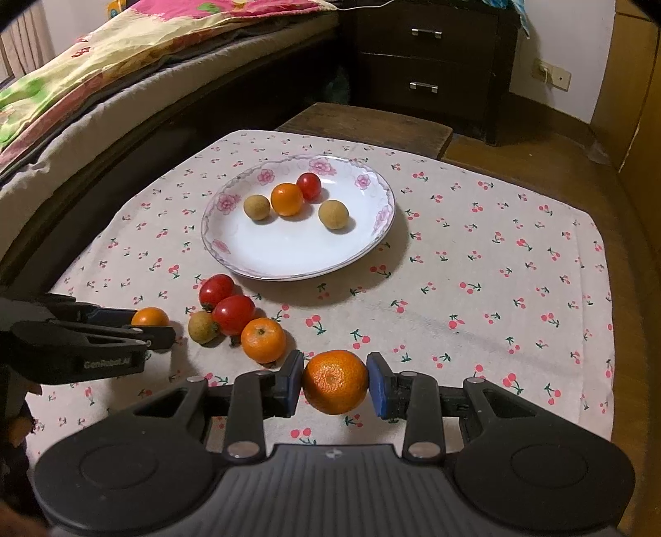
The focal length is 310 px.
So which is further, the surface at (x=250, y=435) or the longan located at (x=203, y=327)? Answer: The longan located at (x=203, y=327).
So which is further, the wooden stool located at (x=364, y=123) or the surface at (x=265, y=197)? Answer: The wooden stool located at (x=364, y=123).
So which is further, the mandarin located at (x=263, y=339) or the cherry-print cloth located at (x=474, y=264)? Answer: The cherry-print cloth.
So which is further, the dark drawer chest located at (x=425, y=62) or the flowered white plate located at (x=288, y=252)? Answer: The dark drawer chest.
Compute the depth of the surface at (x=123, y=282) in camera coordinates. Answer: Maybe 27.8 centimeters.
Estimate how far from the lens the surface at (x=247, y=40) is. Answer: I'd estimate 47.0 centimeters.
